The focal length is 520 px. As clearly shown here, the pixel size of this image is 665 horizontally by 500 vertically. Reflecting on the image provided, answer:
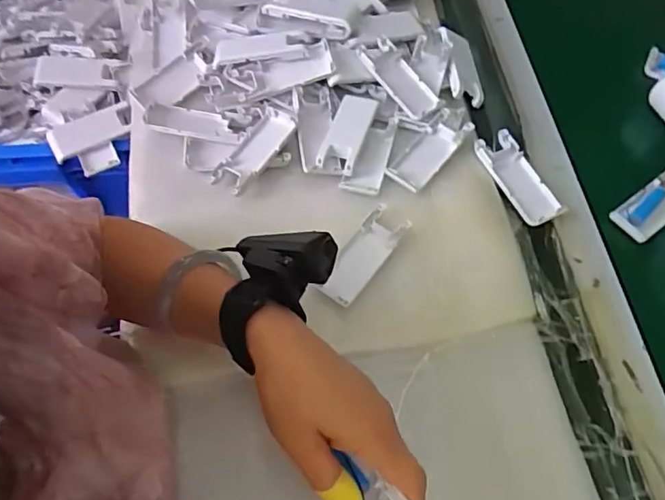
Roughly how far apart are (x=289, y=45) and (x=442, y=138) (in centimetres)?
18.4

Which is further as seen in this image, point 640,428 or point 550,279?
point 550,279

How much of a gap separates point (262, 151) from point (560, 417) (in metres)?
0.353

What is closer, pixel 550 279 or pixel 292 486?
pixel 292 486

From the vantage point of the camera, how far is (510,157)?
0.527m

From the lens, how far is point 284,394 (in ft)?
0.968

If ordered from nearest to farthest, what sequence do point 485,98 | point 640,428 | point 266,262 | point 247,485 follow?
point 266,262, point 247,485, point 640,428, point 485,98

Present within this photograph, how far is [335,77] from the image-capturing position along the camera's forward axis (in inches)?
21.22

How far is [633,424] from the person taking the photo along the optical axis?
1.359ft

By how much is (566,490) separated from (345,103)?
1.337ft

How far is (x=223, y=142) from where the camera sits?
0.521 m

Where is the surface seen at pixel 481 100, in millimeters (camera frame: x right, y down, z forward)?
(164, -165, 580)

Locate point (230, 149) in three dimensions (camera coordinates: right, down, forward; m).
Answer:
(-0.103, -0.101, 0.519)

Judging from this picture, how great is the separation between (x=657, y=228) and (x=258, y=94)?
1.358ft

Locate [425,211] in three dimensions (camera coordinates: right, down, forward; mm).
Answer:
(87, -35, 483)

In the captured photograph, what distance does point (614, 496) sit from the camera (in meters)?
0.387

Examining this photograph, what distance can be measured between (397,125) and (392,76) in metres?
0.057

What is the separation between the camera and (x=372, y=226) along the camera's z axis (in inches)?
18.70

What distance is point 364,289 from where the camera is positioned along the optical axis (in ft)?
1.452

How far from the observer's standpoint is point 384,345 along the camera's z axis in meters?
0.430

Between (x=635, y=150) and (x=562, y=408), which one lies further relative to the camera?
(x=635, y=150)

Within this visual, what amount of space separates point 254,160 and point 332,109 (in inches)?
4.22

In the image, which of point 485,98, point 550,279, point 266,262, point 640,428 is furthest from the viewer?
point 485,98
